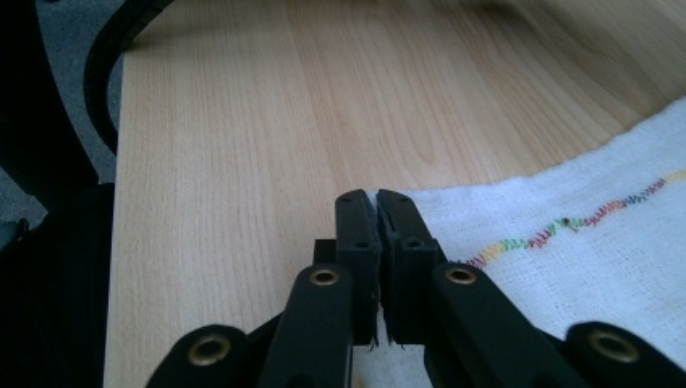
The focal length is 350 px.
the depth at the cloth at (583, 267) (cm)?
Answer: 13.4 cm
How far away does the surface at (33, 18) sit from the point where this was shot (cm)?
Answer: 23.3 cm
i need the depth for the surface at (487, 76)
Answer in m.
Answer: 0.183 m
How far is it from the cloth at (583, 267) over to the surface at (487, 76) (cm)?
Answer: 10.3 cm
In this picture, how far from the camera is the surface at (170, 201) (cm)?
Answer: 13.4 cm
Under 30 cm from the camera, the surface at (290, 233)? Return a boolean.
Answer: True
